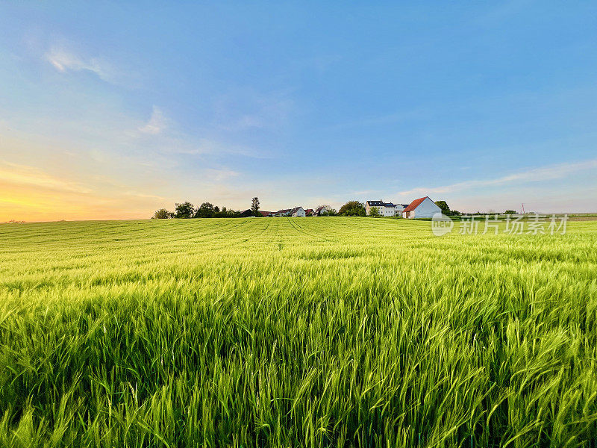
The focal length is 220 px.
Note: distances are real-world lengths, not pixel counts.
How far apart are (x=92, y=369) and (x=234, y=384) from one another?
781 millimetres

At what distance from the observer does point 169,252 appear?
31.6 feet

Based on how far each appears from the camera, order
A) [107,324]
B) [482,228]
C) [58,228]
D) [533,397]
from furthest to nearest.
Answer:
[58,228]
[482,228]
[107,324]
[533,397]

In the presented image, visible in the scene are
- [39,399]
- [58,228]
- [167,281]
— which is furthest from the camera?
[58,228]

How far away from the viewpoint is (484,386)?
2.82ft

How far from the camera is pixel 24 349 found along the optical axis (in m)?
1.06

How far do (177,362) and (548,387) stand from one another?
4.99ft

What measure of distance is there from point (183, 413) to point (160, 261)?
4.73 metres

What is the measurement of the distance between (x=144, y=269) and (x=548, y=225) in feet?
81.2

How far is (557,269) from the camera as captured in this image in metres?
2.52

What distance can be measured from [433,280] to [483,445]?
1582mm

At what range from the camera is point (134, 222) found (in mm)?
45844

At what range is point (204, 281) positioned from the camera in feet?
7.34

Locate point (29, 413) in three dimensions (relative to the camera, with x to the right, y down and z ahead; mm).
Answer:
(-889, 625, 735)

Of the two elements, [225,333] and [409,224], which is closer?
[225,333]

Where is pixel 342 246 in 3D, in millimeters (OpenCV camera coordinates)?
(1401, 718, 7016)

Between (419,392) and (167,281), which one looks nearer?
(419,392)

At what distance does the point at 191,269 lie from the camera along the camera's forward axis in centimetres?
316

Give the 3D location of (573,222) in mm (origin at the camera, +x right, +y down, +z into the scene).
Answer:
(39309, -160, 31781)

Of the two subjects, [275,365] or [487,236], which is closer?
[275,365]

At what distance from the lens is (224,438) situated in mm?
688

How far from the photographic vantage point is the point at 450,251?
4.78 m

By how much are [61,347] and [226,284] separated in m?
1.05
